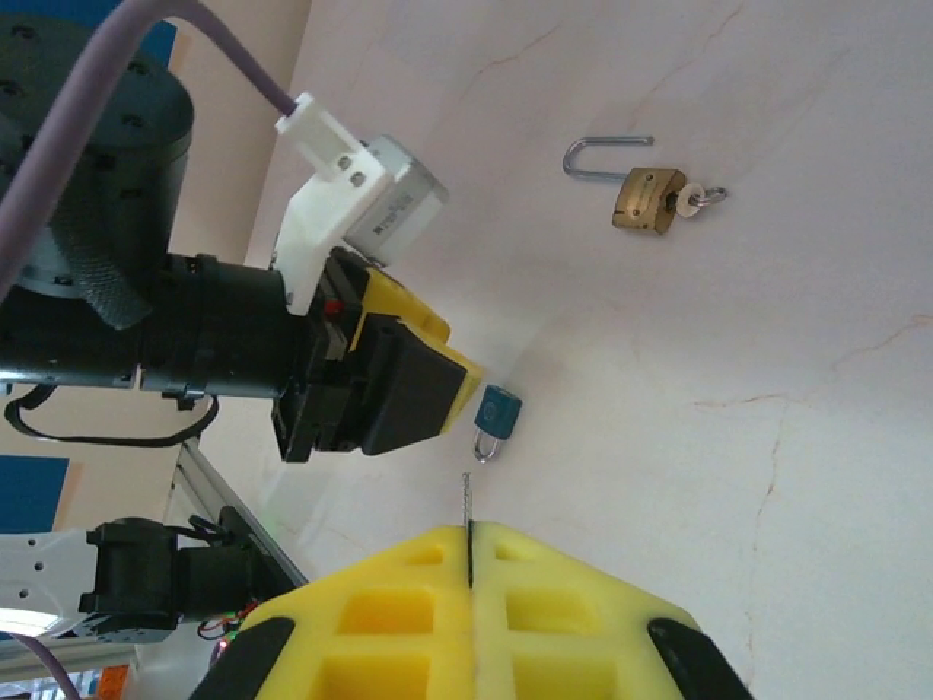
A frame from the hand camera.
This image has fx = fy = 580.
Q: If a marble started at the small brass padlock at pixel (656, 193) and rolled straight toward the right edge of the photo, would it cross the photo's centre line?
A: No.
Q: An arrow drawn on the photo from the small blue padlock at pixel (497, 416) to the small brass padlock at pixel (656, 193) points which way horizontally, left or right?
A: Right.
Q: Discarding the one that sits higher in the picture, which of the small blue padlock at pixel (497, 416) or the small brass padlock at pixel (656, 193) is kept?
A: The small blue padlock.
